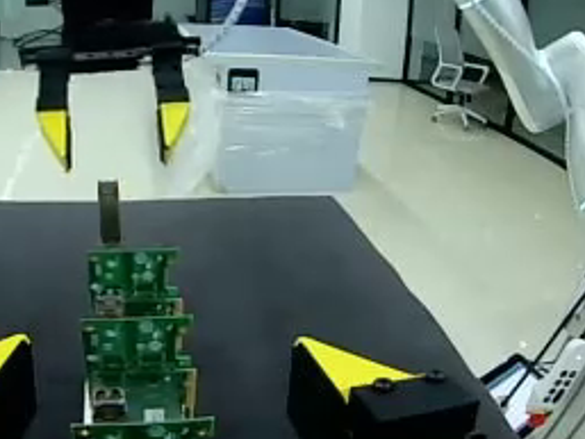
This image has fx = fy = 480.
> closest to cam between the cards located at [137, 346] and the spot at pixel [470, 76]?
The cards located at [137, 346] is nearer.
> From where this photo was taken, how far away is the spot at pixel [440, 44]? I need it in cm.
487.4 cm from the camera.
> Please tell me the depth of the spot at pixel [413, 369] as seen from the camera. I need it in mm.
The depth is 470 mm.
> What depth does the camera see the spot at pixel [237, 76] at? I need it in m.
The spot at pixel [237, 76] sits about 2.335 m away.
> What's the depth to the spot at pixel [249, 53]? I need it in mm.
I'd estimate 2377 mm.
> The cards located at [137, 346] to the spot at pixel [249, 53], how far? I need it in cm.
They're about 231.0 cm apart.
